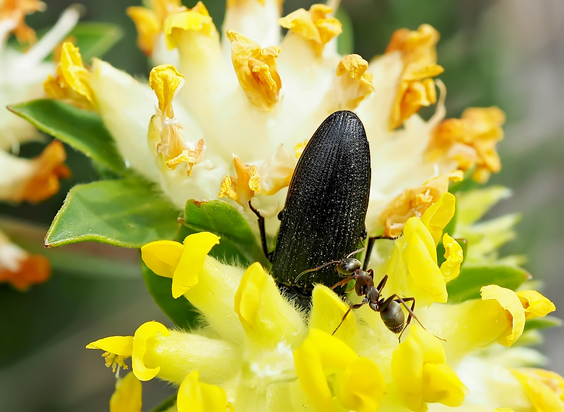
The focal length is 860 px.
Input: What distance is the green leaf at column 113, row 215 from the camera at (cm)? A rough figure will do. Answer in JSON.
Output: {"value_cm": 5}
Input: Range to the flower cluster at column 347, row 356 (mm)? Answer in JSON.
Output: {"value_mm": 39}
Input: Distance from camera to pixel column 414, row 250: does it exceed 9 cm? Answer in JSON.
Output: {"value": false}
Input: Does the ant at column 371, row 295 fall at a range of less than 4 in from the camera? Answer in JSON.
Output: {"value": true}
